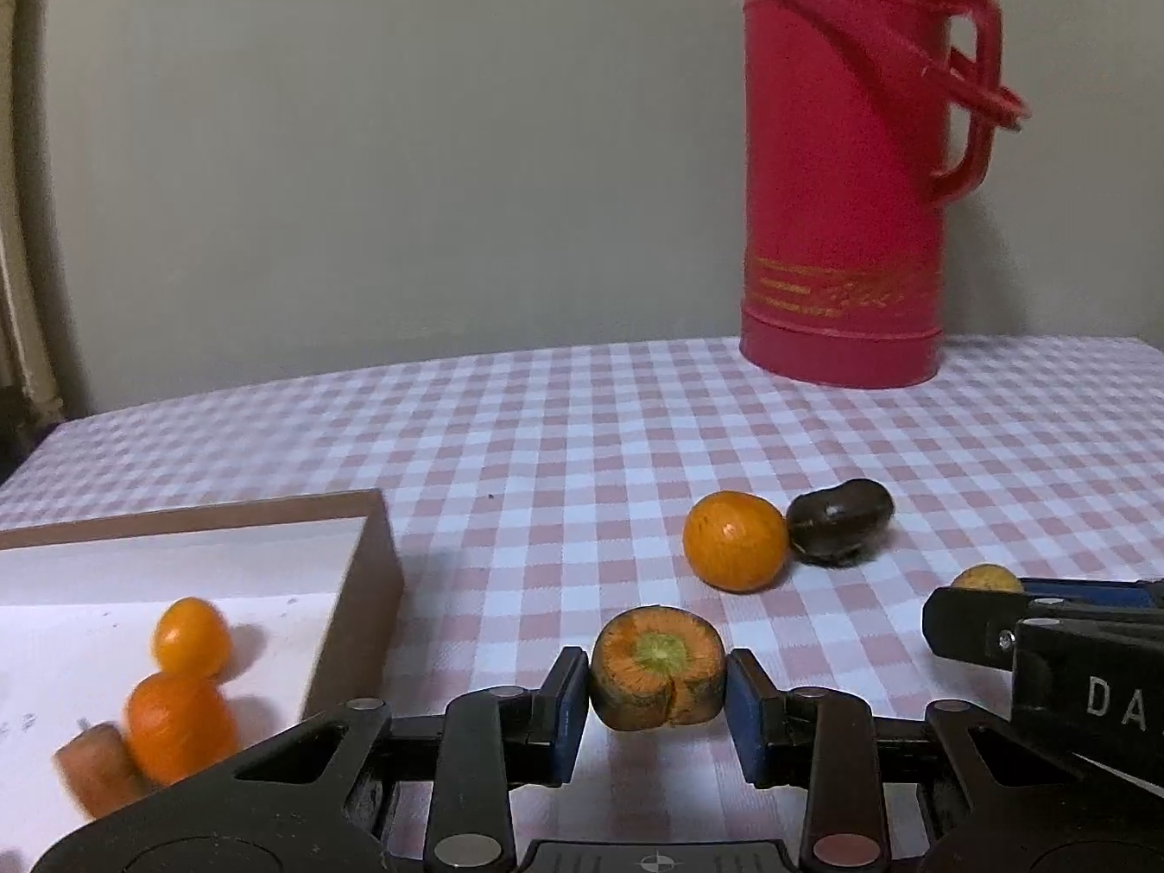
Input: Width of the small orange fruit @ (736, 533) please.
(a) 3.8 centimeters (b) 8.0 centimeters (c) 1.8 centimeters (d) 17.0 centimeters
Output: (a)
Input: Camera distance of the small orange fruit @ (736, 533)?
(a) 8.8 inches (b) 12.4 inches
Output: (a)
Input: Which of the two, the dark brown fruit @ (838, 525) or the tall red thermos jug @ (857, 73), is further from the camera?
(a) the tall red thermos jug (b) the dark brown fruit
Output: (a)
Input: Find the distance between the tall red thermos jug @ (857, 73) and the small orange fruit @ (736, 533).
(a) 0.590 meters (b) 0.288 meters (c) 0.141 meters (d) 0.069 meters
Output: (b)
